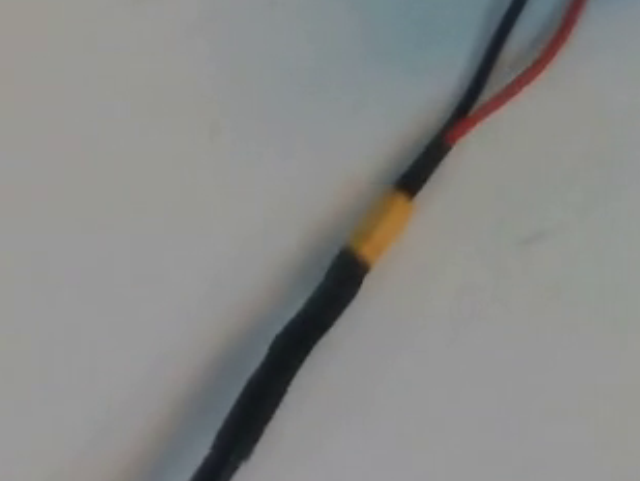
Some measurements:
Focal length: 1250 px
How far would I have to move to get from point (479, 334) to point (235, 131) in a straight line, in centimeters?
6.8 centimeters
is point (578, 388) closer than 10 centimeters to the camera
no
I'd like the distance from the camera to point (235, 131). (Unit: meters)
0.262 meters
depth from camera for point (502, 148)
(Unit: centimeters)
26.5 centimeters
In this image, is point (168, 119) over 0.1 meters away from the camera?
yes
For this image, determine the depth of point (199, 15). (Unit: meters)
0.259 meters
